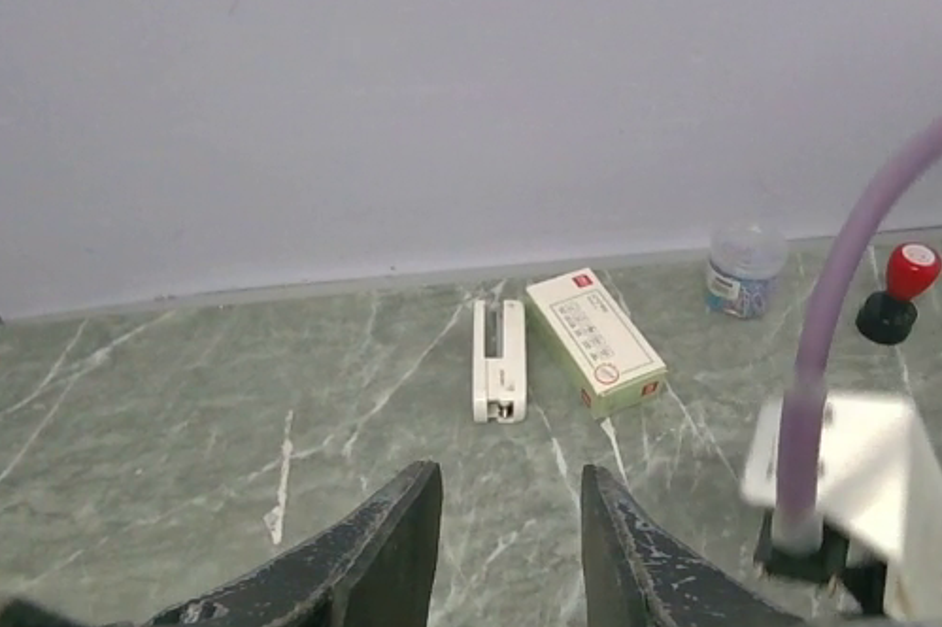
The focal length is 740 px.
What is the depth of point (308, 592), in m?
0.082
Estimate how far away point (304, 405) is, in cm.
52.9
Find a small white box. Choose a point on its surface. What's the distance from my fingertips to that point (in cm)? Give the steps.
Where the fingertips would meet: pixel (546, 485), depth ~ 14.9 cm
Small white box: pixel (595, 335), depth ~ 52.6 cm
Forward = object depth - fingertip depth = 52.6 - 14.9 = 37.7 cm
Right of the fingertips ~ 3.8 cm
Down from the fingertips ~ -5.9 cm
Distance = sqrt(forward**2 + right**2 + down**2) = sqrt(37.7**2 + 3.8**2 + (-5.9)**2) = 38.3 cm
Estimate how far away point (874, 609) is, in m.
0.229
